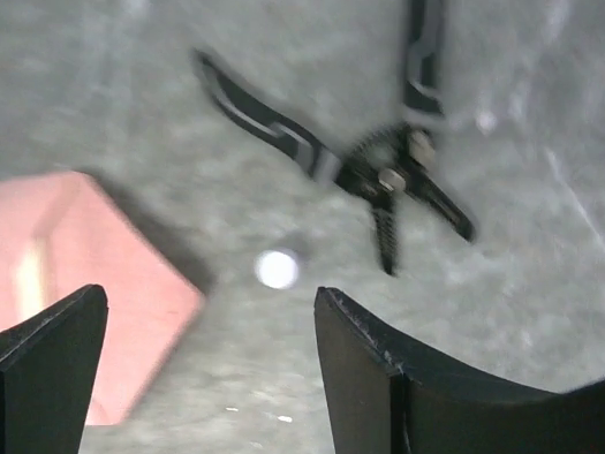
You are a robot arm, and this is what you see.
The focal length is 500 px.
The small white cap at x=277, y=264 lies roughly 11.8 cm from the fingertips.
